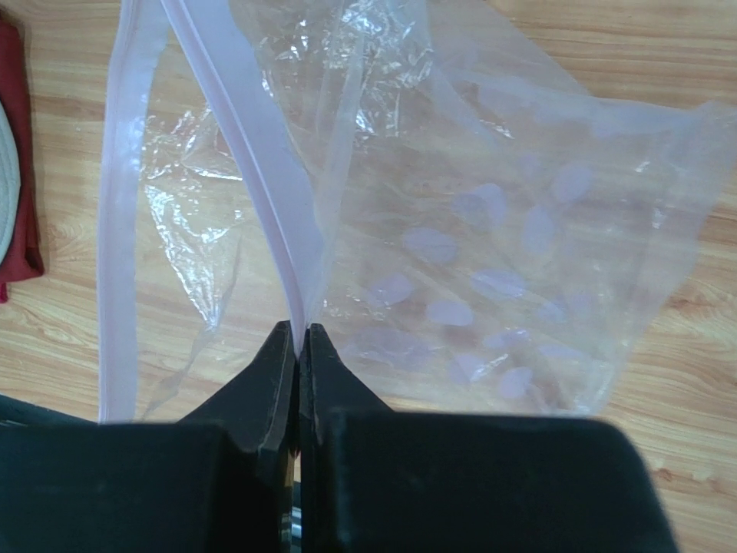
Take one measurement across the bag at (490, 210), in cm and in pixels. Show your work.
Actual span ≈ 42.1 cm
Edge pixels: (100, 210), (709, 210)
Span in pixels = 709 - 100 = 609 px
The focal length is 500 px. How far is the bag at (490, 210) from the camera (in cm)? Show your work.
Distance = focal length * actual span / span in pixels = 500 * 42.1 / 609 = 34.6 cm
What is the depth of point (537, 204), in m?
0.312
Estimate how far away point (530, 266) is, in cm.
31.9
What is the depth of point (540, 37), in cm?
30.2
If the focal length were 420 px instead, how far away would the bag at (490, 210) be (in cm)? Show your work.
Distance = focal length * actual span / span in pixels = 420 * 42.1 / 609 = 29.0 cm
